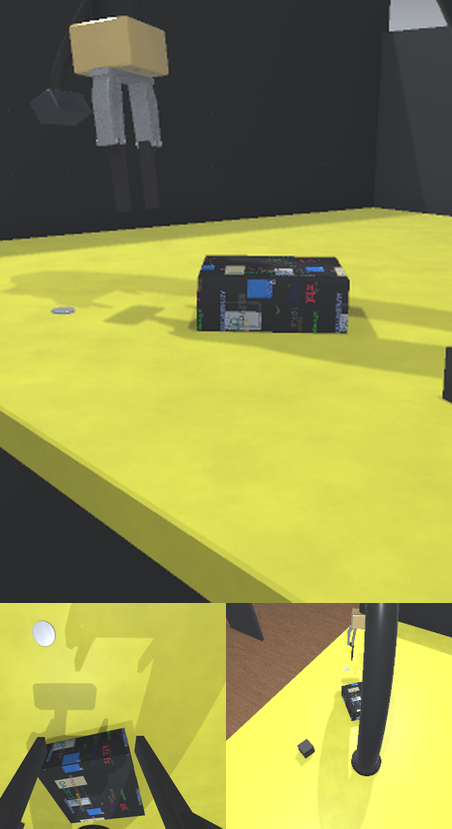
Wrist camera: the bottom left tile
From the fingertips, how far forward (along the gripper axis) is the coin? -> 8.7 centimeters
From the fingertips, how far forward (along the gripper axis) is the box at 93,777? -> 5.9 centimeters
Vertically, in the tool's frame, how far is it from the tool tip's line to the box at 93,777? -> down: 8.9 centimeters
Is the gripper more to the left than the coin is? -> no
